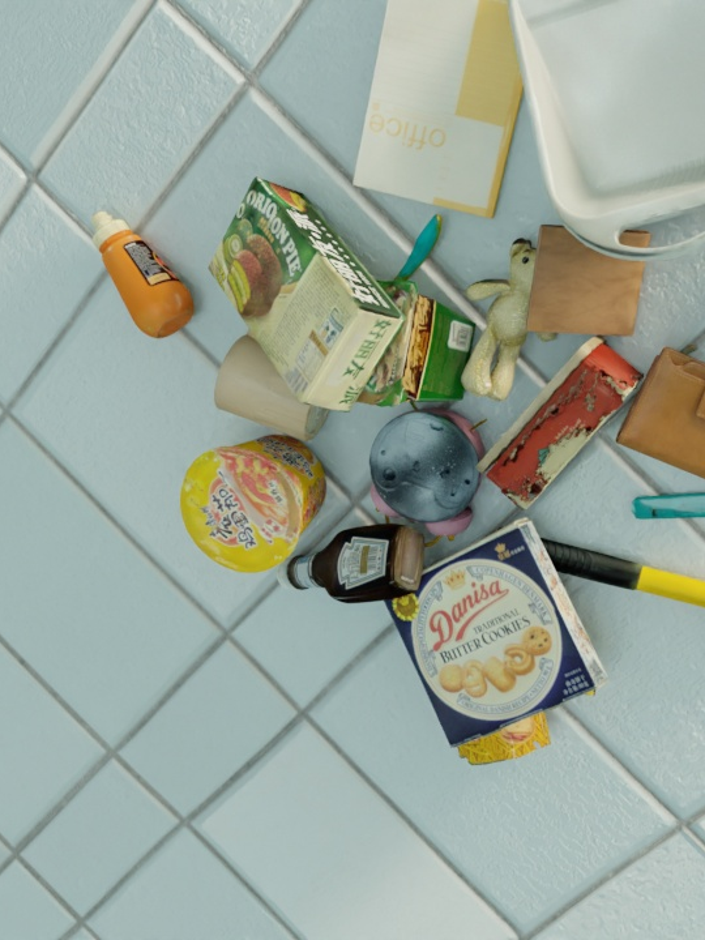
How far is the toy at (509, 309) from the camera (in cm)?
114.8
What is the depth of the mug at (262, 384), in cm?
125.3
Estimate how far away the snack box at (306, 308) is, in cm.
115.6
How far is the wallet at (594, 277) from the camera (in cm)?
112.1
